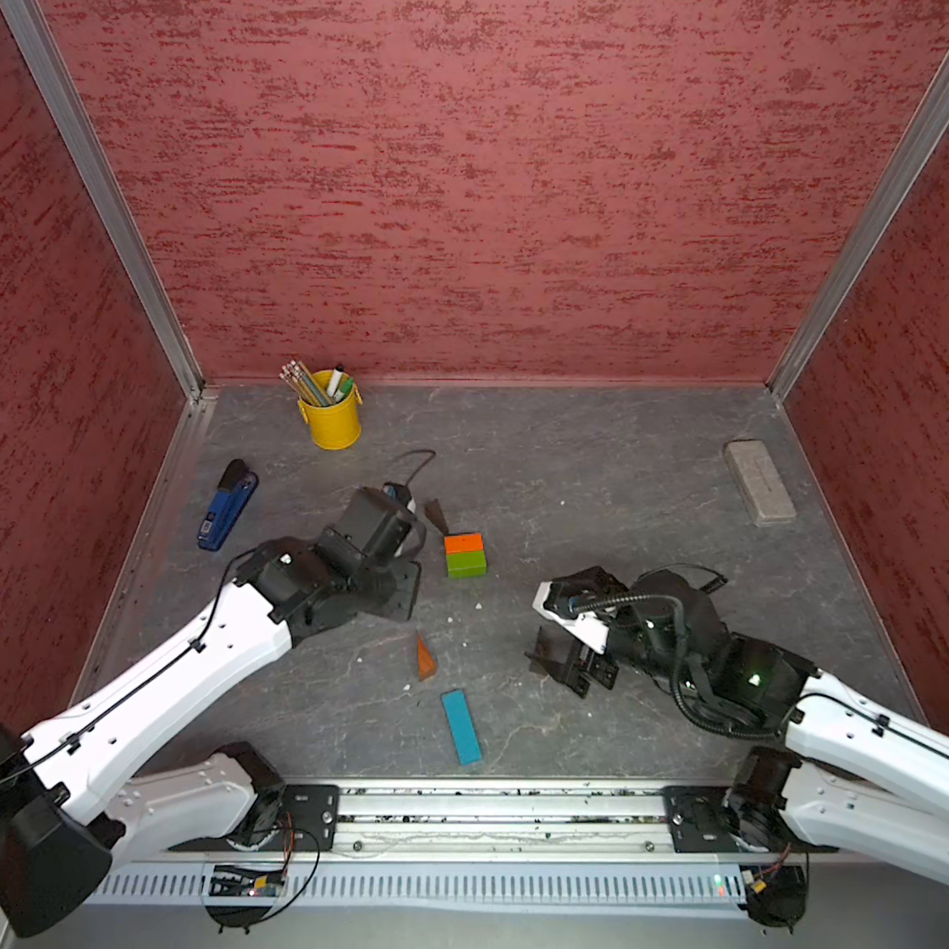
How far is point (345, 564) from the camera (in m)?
0.57
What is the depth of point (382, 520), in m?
0.57
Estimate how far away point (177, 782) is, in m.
0.56
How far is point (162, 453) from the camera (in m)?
1.17
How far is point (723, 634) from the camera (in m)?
0.59
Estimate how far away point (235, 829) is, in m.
0.63
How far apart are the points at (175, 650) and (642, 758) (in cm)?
62.7
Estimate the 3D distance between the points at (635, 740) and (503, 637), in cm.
22.2
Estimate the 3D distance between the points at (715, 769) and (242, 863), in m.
0.60
